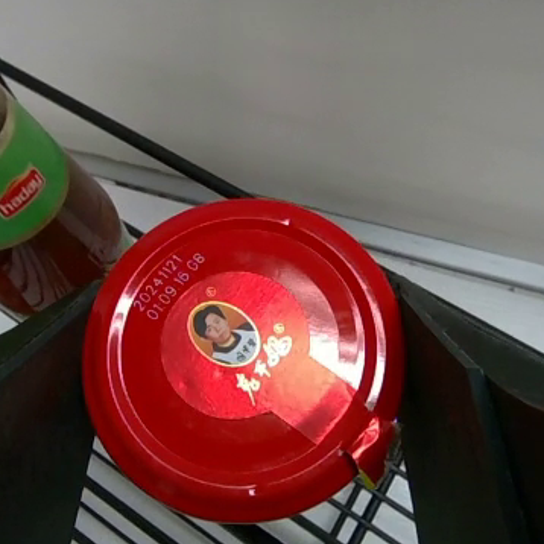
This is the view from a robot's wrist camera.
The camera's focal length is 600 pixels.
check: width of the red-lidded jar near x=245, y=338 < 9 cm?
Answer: yes
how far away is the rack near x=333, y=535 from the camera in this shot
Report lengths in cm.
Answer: 35.9 cm.
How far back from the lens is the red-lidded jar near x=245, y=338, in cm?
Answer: 11.7 cm, roughly.
